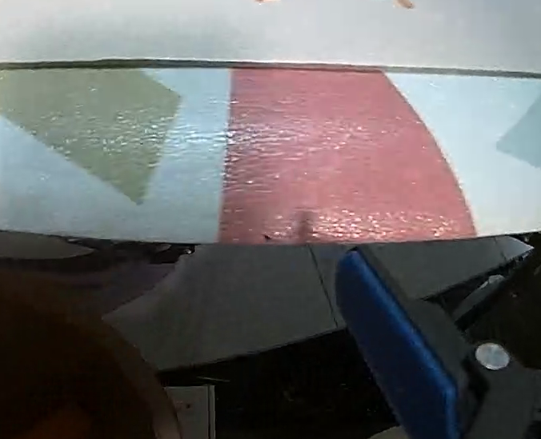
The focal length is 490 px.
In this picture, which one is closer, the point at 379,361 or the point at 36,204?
the point at 379,361

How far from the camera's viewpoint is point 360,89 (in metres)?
0.171

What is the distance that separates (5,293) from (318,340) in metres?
0.437

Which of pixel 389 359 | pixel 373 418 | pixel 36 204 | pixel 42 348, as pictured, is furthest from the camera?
pixel 373 418

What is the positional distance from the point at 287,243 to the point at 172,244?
36 millimetres

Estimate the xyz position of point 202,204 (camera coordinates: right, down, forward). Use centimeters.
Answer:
(-2.1, -0.5, 15.1)

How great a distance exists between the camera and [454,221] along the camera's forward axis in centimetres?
15.7

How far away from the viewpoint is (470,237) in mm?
157

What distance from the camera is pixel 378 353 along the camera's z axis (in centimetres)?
10.3

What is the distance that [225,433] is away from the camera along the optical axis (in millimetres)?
554

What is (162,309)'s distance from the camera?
2.090 feet

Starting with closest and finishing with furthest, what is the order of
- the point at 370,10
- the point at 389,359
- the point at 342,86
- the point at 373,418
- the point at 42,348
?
1. the point at 389,359
2. the point at 342,86
3. the point at 370,10
4. the point at 42,348
5. the point at 373,418

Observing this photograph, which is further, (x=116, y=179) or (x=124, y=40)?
(x=124, y=40)

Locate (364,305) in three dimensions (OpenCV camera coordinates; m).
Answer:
(0.022, 0.020, 0.110)

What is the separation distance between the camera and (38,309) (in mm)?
292

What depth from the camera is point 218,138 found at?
0.158m

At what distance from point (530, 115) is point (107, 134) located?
0.528 feet

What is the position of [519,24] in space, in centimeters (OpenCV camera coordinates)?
(12.5, -8.2, 20.1)

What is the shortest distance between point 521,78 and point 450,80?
0.037 m

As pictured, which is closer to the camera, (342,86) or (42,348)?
(342,86)

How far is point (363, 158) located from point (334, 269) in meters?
0.542

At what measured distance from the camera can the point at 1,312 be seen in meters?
0.305
